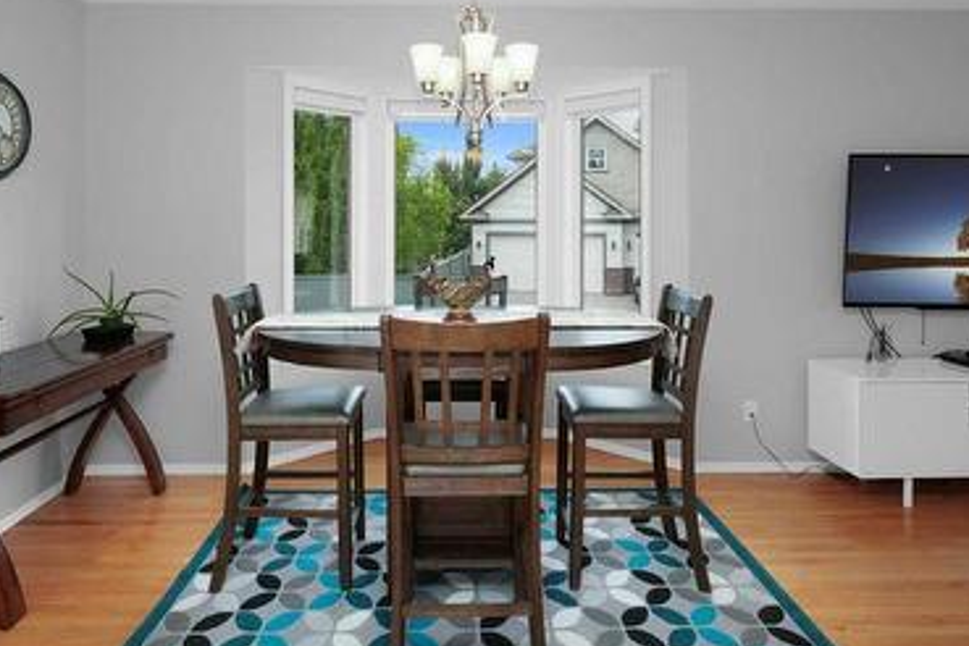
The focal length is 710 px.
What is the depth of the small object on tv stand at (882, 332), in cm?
347.3
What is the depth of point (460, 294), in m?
2.627
